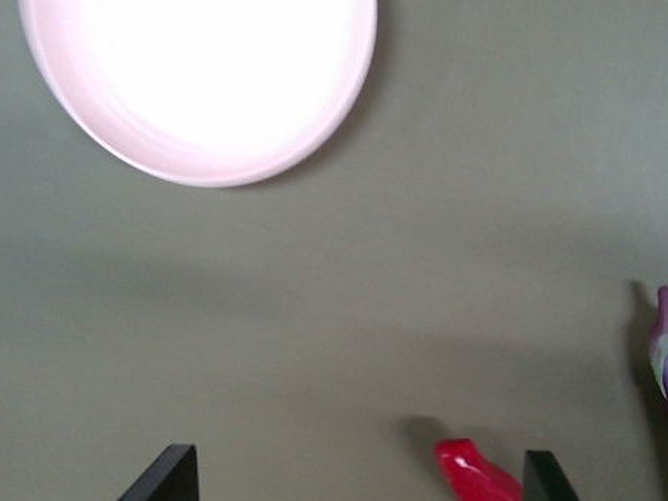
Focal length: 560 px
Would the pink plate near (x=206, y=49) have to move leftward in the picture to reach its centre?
No.
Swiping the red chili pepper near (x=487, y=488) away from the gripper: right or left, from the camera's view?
Right.
